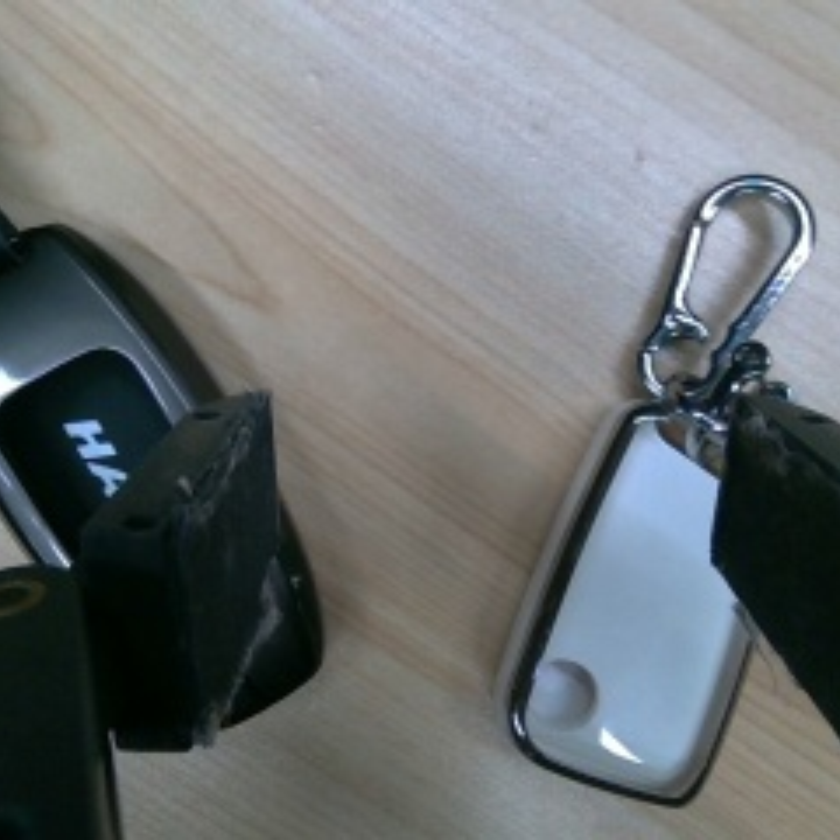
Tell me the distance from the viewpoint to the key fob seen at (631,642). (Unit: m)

Approx. 0.135 m.

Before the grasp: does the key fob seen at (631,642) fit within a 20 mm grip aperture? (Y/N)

N.

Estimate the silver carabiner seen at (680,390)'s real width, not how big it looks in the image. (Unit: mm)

Approx. 18 mm.

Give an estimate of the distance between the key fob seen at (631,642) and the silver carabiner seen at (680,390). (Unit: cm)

Approx. 4.6 cm.

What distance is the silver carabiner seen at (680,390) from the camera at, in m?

Approx. 0.138 m.

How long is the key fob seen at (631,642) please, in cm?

Approx. 6.0 cm.

